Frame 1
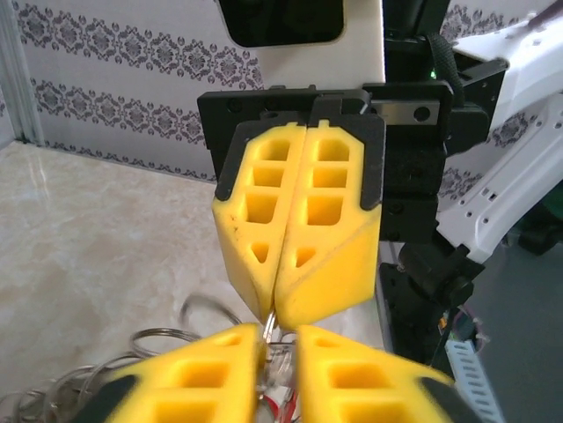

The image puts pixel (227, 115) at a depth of 14.5 cm.
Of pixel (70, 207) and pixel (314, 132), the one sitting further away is pixel (70, 207).
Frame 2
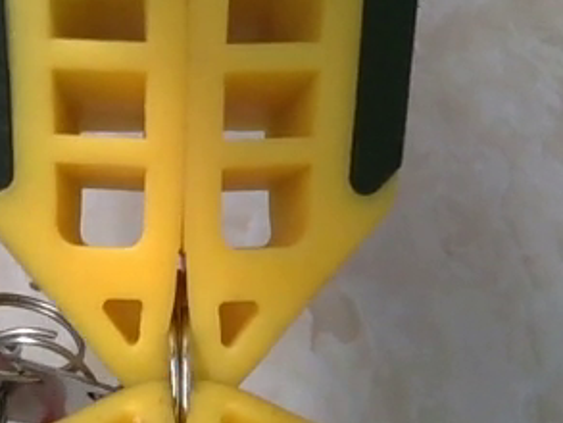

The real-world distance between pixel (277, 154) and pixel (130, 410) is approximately 3.3 cm.
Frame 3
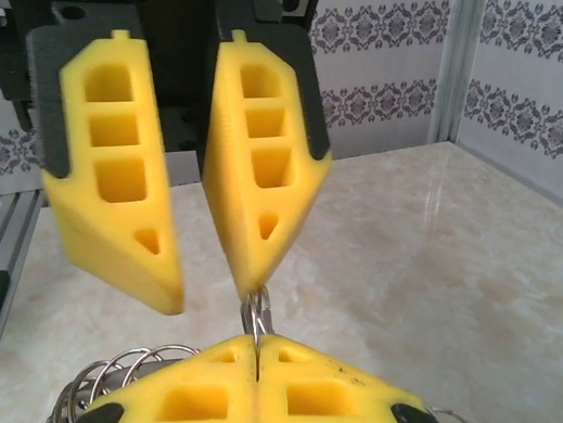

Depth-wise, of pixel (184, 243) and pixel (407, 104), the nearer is pixel (184, 243).
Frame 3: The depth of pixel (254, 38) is 11.2 cm.
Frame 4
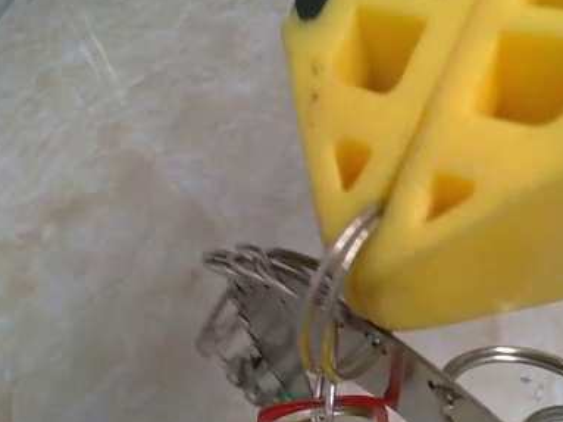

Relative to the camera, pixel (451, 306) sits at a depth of 7.0 cm.
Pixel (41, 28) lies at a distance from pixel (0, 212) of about 26.4 cm.
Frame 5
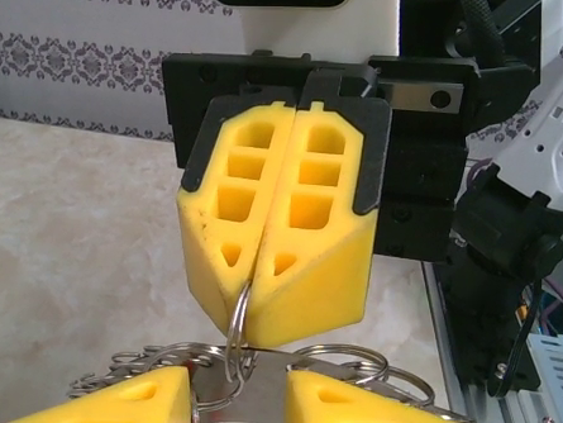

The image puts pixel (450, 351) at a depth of 48.1 cm.
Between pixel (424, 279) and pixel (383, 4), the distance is 44.7 cm.
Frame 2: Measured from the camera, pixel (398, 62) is 8.7 cm away.
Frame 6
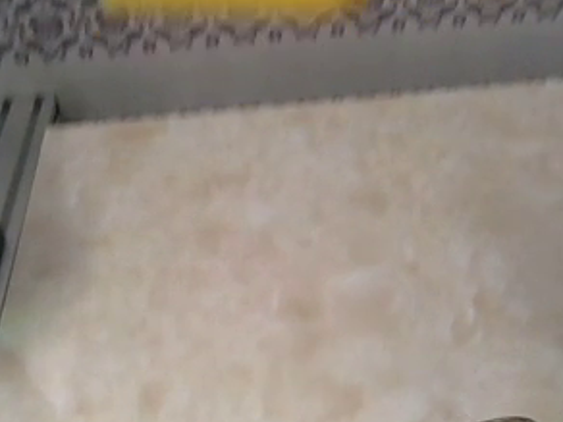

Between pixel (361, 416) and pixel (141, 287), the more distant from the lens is pixel (141, 287).
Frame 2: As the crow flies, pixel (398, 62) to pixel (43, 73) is 4.0 cm.
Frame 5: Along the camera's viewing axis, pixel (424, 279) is 55.8 cm out.
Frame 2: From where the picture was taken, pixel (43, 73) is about 8.1 cm away.
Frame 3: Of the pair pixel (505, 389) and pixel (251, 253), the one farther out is pixel (505, 389).
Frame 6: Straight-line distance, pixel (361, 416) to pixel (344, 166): 25.3 cm.
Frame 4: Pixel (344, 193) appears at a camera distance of 6.8 cm.
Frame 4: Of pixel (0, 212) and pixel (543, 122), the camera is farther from pixel (0, 212).
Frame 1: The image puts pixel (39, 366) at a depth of 35.6 cm.
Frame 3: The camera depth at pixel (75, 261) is 10.1 cm.
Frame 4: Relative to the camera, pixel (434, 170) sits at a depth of 6.3 cm.
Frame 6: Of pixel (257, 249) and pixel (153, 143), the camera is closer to pixel (257, 249).
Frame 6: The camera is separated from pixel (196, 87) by 74.8 cm.
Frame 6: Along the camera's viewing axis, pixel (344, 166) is 61.5 cm out.
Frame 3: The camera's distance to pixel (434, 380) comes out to 37.4 cm.
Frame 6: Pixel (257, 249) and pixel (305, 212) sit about 5.4 cm from each other.
